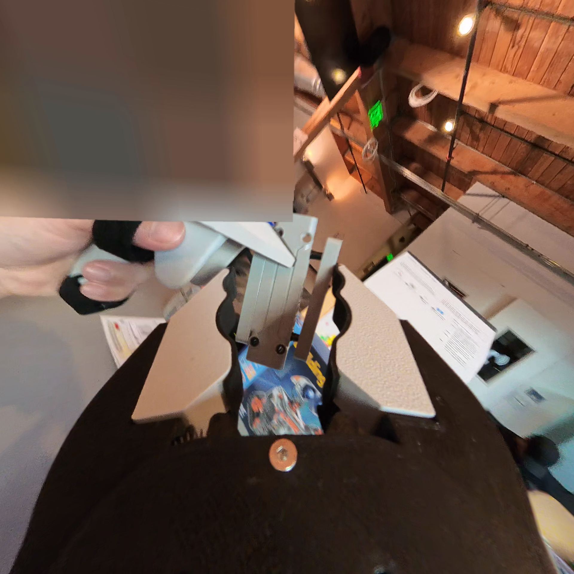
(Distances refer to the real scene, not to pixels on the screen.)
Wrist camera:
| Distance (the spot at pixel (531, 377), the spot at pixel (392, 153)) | 14 feet |
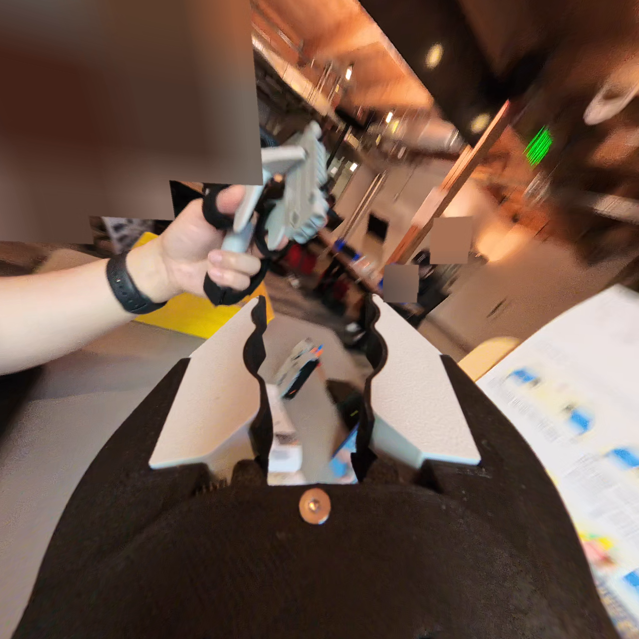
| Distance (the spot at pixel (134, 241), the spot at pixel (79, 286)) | 5 feet |
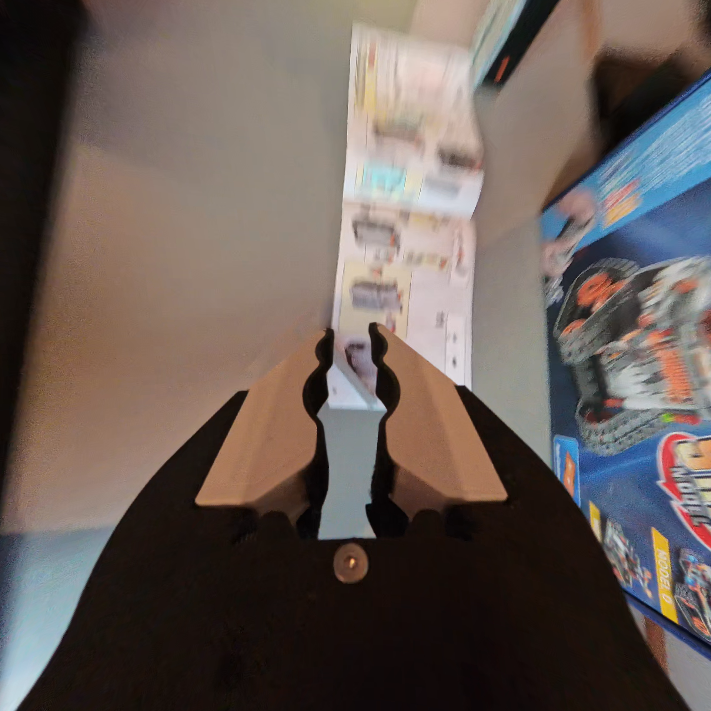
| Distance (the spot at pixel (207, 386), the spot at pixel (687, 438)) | 1 foot |
